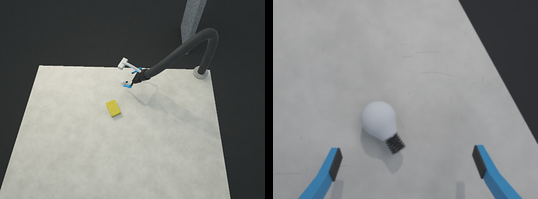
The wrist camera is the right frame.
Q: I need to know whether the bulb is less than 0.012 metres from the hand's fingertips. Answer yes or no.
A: no
